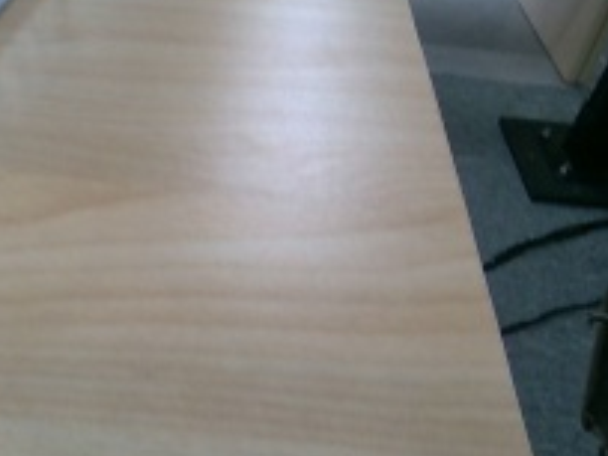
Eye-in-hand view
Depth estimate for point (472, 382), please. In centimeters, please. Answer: It's roughly 16.3 centimeters from the lens.
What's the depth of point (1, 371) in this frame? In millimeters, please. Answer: It's about 145 millimeters away.
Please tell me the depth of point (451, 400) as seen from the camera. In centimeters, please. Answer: 15.8 centimeters.
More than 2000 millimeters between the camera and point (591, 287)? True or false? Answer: False.
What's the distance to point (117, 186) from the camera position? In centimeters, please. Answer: The camera is 20.1 centimeters from point (117, 186).
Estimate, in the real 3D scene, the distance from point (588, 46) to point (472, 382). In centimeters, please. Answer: Roughly 179.3 centimeters.
